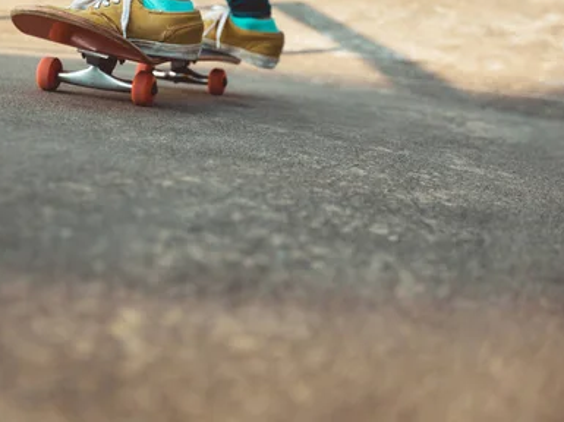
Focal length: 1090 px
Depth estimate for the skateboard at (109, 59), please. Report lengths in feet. Around 5.4 ft.
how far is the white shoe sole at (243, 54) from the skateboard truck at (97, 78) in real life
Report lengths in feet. Around 1.1 ft.
